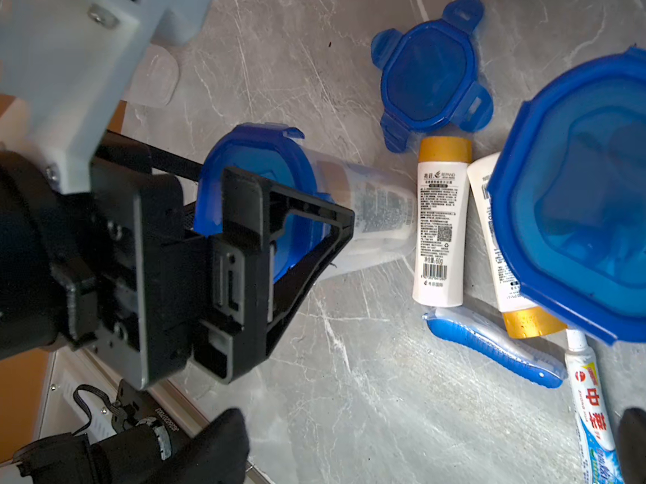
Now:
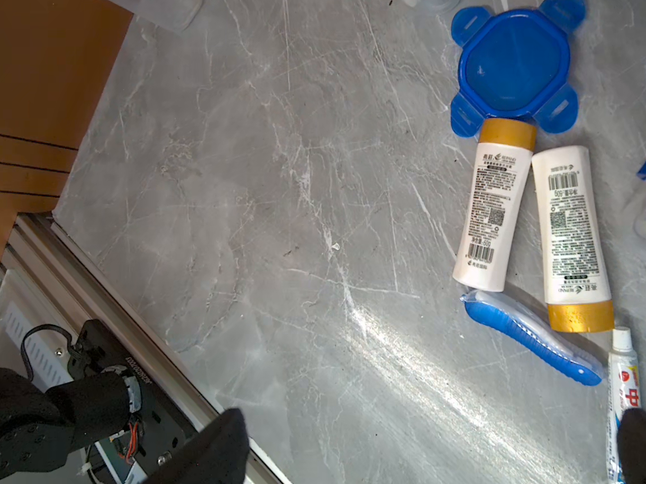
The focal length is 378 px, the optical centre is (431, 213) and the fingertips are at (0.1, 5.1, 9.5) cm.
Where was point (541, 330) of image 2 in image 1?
[500, 339]
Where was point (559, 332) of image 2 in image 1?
[516, 338]
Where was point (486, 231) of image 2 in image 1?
[437, 249]
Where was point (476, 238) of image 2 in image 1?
[428, 258]
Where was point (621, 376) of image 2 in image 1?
[577, 377]
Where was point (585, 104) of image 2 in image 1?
[512, 106]
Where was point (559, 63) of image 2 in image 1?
[466, 64]
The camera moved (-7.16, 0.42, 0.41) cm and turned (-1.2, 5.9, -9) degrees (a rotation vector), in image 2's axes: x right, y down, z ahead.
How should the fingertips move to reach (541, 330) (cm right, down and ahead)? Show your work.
In image 1: (500, 339)
Lens distortion: small
Without the rotation = (500, 339) rotated by (1.2, -5.9, 9) degrees = (441, 335)
Shift in x = 441 - 541 = -100 px
Pixels from centre = 441 - 431 = 10 px
Depth = (focal length * move right - pixels from centre * move ahead) / shift = (378 * (-7.16) - 10 * 0.41) / (-100) = (-2706.48 - 4.1) / (-100) = -2710.58 / (-100) = 27.1 cm
Right of the camera ~ 7.9 cm
Down from the camera ~ 7.9 cm
Offset = (right, down, depth) - fingertips = (7.9, 7.9, 27.1) - (0.1, 5.1, 9.5) = (7.8, 2.8, 17.6) cm
Between the fingers? no
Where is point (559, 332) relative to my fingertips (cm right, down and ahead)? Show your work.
In image 1: (516, 338)
Lens distortion: small
Without the rotation = (516, 338) rotated by (1.2, -5.9, 9) degrees = (456, 336)
Shift in x = 456 - 559 = -103 px
Pixels from centre = 456 - 431 = 25 px
Depth = (focal length * move right - pixels from centre * move ahead) / shift = (378 * (-7.16) - 25 * 0.41) / (-103) = (-2706.48 - 10.25) / (-103) = -2716.73 / (-103) = 26.4 cm
Right of the camera ~ 8.9 cm
Down from the camera ~ 7.7 cm
Offset = (right, down, depth) - fingertips = (8.9, 7.7, 26.4) - (0.1, 5.1, 9.5) = (8.8, 2.6, 16.9) cm
Between the fingers? no
